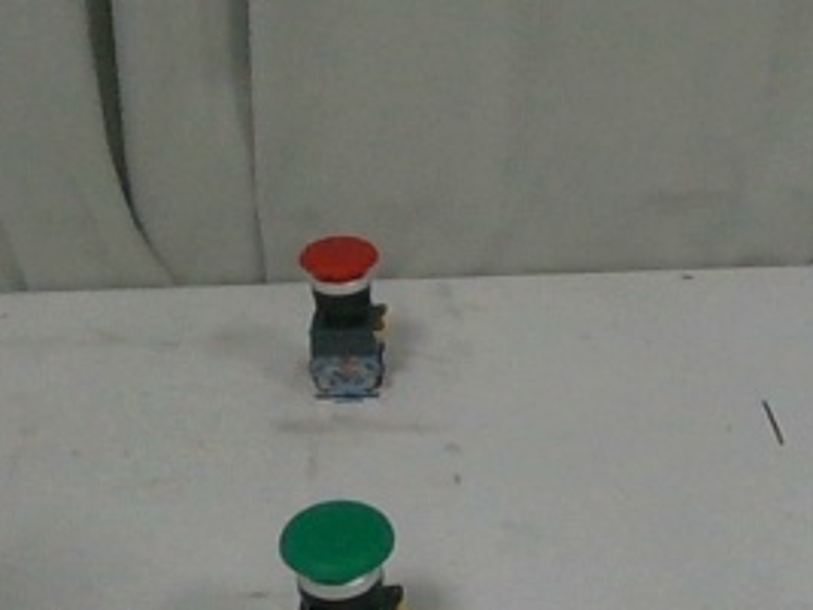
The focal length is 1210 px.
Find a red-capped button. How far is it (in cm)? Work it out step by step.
Location: (332, 262)
Opposite edges: (301, 259), (377, 259)
Span in pixels = 377 - 301 = 76 px
Actual span ≈ 3.7 cm
Depth = focal length × actual span / span in pixels = 1210 × 3.7 / 76 = 58.9 cm
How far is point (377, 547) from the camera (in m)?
0.40
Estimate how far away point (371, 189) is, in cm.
67.7
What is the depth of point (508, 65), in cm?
63.4
